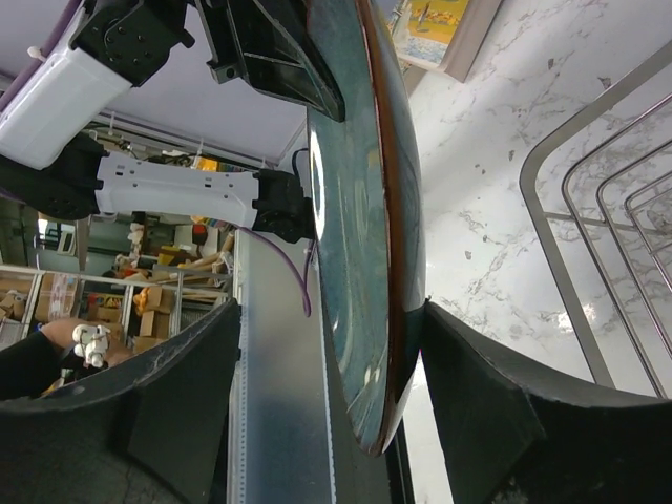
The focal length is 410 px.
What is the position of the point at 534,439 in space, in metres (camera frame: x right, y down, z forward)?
(0.031, 0.029, 0.063)

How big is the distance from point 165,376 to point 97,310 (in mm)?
3961

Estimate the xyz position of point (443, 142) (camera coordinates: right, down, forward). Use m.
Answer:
(0.128, -0.129, 0.478)

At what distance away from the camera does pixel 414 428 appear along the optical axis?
440mm

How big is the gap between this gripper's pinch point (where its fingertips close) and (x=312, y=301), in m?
0.546

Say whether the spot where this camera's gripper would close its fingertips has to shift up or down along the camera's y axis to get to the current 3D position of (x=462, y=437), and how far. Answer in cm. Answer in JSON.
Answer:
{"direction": "down", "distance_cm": 2.4}

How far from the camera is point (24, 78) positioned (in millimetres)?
379

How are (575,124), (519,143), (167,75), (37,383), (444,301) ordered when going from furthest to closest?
(37,383)
(167,75)
(444,301)
(519,143)
(575,124)

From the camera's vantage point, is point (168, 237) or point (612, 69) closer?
point (612, 69)

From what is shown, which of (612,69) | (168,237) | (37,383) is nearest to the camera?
(612,69)

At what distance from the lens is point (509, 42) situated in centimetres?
41.5

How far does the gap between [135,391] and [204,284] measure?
4038mm

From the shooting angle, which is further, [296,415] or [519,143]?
[296,415]

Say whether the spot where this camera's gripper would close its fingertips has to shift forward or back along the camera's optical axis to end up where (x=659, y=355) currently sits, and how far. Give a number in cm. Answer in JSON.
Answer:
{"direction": "forward", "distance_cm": 11.2}

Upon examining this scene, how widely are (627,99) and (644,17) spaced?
6.3 centimetres

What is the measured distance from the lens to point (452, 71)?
1.475 feet

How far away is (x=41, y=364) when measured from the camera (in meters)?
0.851

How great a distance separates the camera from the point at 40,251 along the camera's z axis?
3.848 meters

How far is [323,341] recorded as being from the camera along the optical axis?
0.636 m

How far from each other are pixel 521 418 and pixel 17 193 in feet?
1.781

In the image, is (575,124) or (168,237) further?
(168,237)

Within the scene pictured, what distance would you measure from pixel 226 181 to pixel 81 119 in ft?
0.623

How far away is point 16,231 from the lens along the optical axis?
3.841 m

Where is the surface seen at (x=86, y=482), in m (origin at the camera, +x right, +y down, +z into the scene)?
(-0.037, 0.034, 0.060)

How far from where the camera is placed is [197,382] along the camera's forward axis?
100mm

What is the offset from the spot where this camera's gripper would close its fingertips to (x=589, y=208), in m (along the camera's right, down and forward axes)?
(0.201, -0.055, 0.168)

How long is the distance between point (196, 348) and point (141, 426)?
0.030 meters
